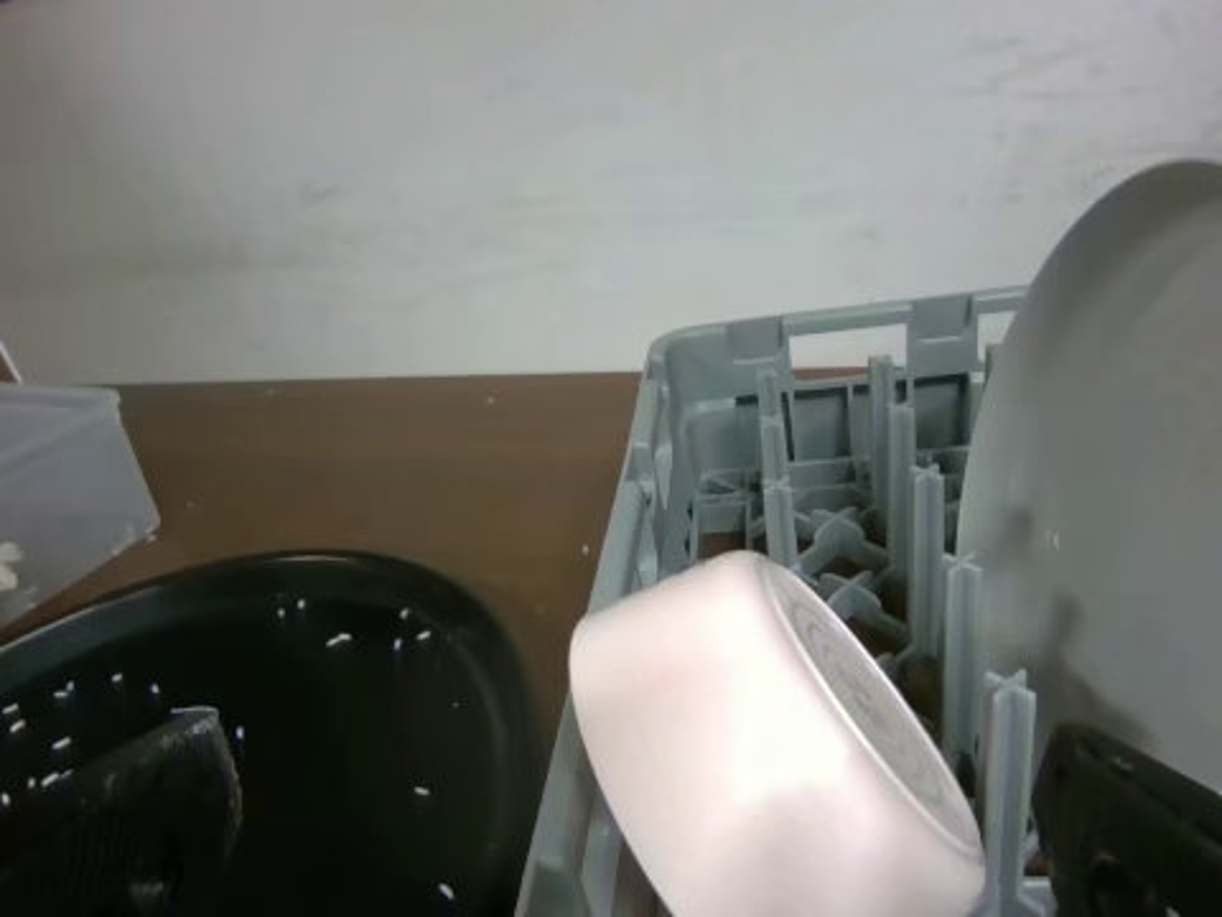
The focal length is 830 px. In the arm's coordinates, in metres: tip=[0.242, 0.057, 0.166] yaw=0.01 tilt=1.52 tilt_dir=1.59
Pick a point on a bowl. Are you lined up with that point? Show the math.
Bowl: at (770, 752)
Going straight down, the gripper lands: below the image
Gap right in the image ≈ 0.020 m
Gap up in the image ≈ 0.055 m
Image right, in the arm's axes = (cos(yaw), sin(yaw)) = (cos(0.01), sin(0.01)) = (1.000, 0.010)
Image up, in the arm's axes = (-sin(yaw), cos(yaw)) = (-0.010, 1.000)
Move = gap right × image right + gap up × image up = 0.020 × (1.000, 0.010) + 0.055 × (-0.010, 1.000) = (0.019, 0.055) m
Target = tip + move = (0.242, 0.057) + (0.019, 0.055) = (0.261, 0.112) m
Distance to move = √(0.019² + 0.055²) = 0.058 m
Lined up (within 0.02 m)? 0.058 ≥ 0.02, so no
